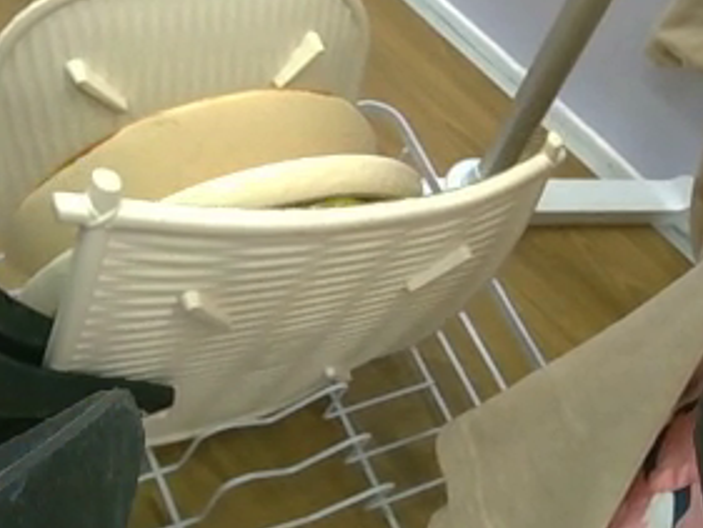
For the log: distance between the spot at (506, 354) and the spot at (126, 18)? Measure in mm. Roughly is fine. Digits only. 328
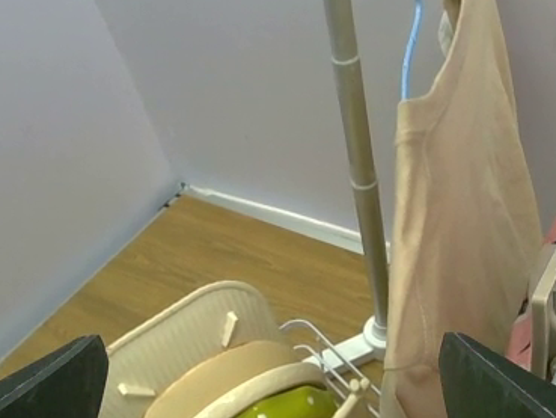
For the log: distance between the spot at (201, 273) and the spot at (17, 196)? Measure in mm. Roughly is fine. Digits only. 291
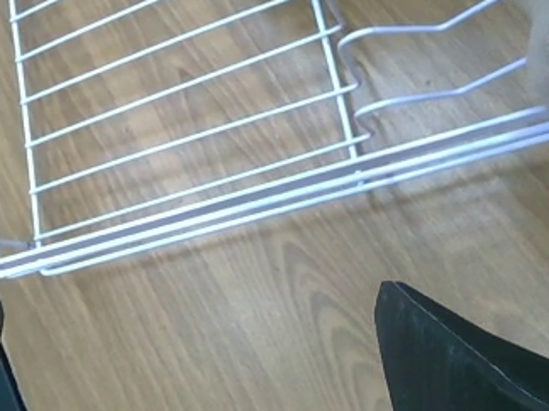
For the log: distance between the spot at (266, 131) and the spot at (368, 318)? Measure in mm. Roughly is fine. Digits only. 114
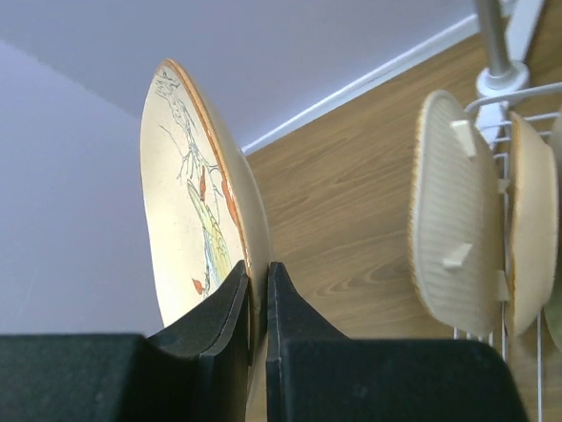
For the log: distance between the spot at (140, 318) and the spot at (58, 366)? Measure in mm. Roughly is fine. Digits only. 566
